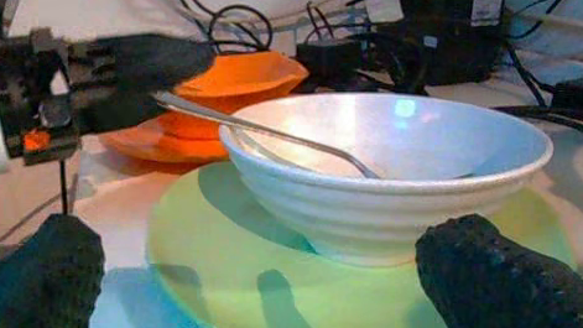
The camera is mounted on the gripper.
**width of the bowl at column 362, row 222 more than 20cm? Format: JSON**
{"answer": false}

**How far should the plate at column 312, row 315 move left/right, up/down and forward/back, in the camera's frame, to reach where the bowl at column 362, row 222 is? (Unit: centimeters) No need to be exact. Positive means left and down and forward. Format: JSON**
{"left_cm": -2, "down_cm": -4, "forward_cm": 0}

